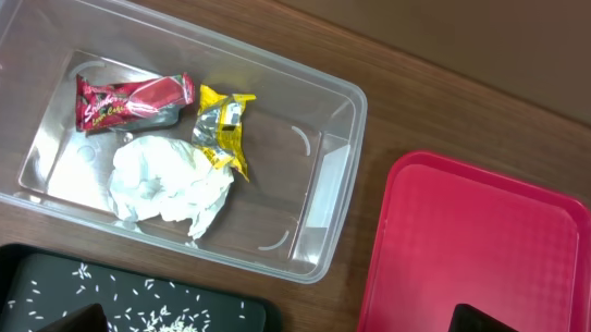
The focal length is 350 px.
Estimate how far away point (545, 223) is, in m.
0.46
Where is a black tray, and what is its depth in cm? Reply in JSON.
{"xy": [21, 266], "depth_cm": 34.1}
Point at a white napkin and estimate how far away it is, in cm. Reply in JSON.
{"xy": [165, 181], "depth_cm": 35.1}
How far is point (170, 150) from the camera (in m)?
0.34
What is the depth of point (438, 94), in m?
0.46
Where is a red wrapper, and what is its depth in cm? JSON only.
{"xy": [112, 105], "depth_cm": 34.7}
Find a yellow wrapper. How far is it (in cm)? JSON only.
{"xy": [217, 137], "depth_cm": 35.0}
